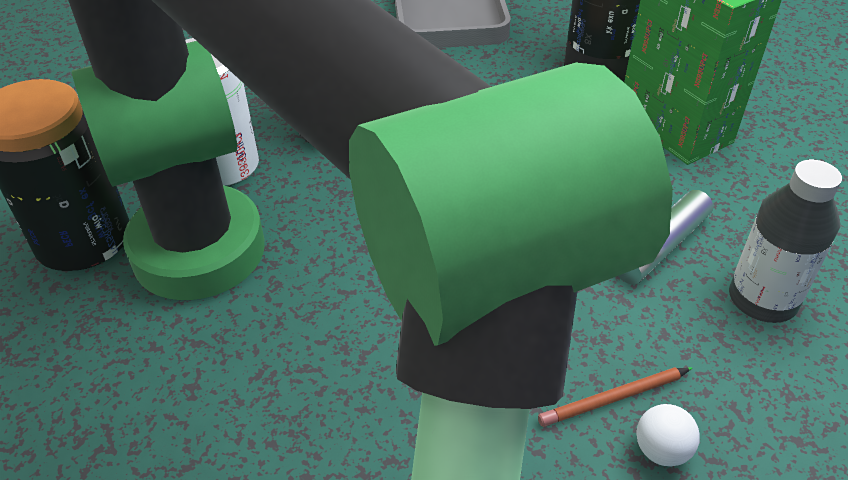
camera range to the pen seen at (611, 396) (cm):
56.1
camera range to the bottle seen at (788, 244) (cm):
56.1
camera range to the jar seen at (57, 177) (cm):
59.3
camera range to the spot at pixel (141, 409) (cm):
56.8
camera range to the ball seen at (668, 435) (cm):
50.8
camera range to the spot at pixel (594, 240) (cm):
27.2
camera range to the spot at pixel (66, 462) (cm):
54.0
